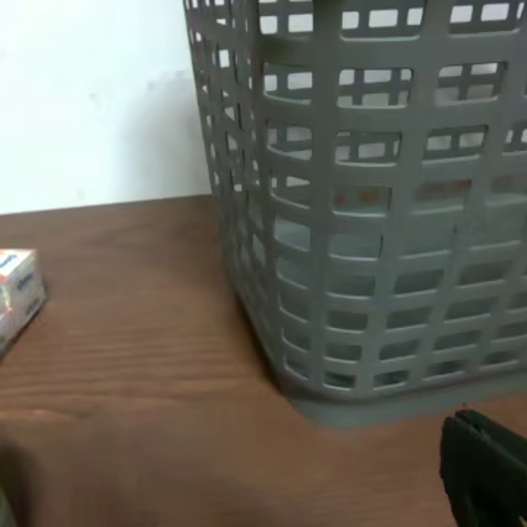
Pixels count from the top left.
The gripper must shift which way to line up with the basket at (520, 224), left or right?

right

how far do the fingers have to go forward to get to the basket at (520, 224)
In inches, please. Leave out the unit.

5.1

